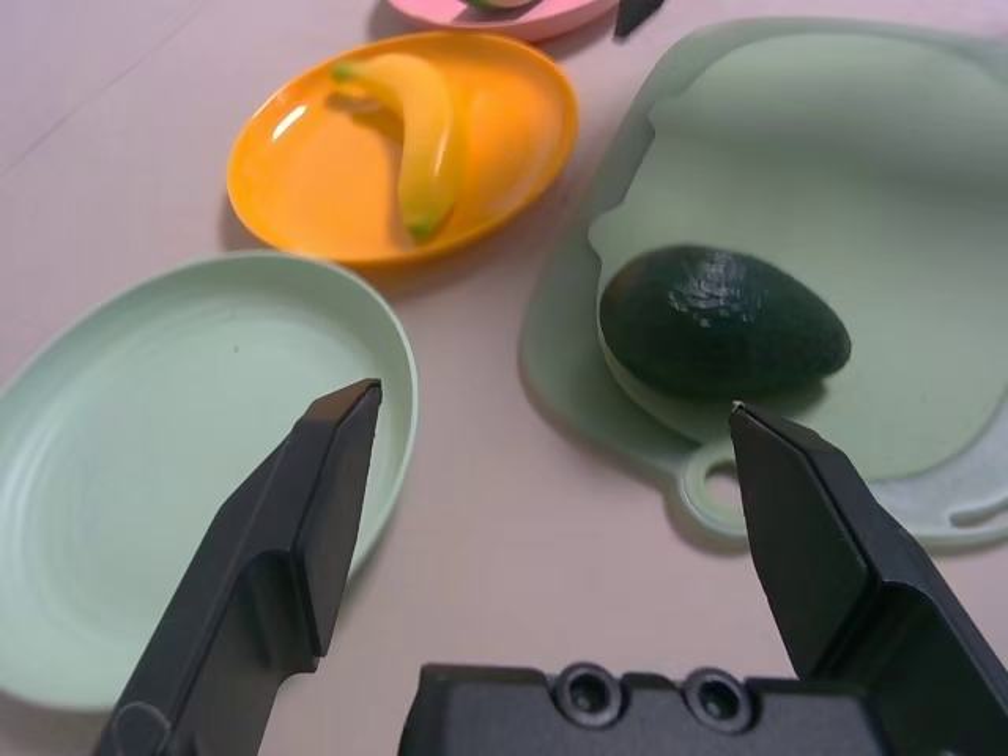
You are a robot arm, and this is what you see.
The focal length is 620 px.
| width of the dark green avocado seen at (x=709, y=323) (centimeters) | 5 |
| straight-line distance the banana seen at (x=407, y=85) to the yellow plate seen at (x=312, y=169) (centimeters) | 8 |
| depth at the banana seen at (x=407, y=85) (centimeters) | 37 |
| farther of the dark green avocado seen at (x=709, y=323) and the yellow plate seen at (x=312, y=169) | yellow plate |
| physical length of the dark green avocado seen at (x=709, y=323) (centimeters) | 9 |
